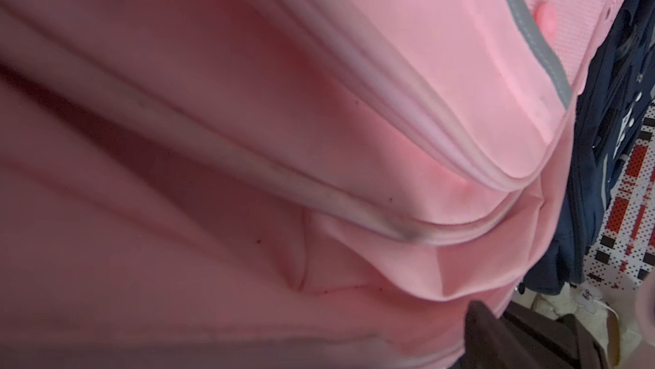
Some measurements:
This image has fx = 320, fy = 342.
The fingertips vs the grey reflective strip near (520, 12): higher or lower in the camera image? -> Lower
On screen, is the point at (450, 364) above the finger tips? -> No
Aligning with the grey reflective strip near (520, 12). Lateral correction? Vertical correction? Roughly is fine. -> Right: 52 mm, up: 75 mm
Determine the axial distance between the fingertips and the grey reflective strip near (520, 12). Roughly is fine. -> 54 mm
